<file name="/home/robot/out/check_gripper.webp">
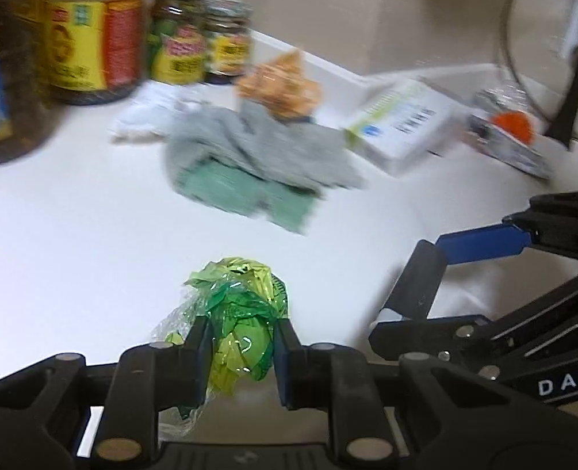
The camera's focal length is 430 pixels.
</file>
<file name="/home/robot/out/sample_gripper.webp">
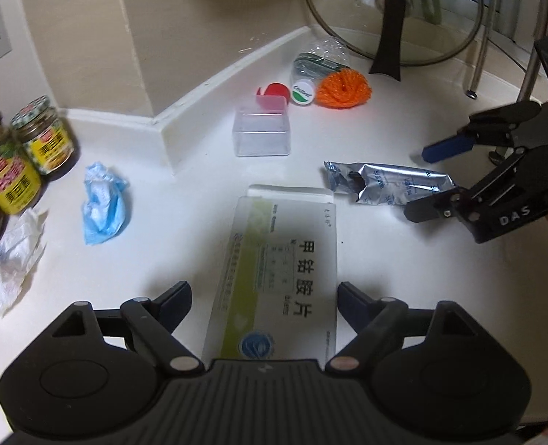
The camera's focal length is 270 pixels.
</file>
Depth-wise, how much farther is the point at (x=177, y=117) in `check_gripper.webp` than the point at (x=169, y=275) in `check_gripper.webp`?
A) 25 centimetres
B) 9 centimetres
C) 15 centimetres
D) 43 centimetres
B
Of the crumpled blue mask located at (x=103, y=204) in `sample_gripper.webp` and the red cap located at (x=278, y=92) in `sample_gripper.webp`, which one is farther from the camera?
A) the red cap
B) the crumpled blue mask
A
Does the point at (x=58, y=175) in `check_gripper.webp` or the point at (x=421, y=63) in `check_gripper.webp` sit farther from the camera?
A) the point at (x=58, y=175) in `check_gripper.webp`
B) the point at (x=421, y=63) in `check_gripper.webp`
B
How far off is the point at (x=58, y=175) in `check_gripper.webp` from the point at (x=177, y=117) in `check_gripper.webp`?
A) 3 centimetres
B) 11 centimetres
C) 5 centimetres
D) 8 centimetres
B
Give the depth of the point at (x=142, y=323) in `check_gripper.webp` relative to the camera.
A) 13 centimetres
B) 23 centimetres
B
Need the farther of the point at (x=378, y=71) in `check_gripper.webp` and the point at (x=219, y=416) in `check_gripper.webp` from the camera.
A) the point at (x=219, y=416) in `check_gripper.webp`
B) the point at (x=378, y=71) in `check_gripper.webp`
B
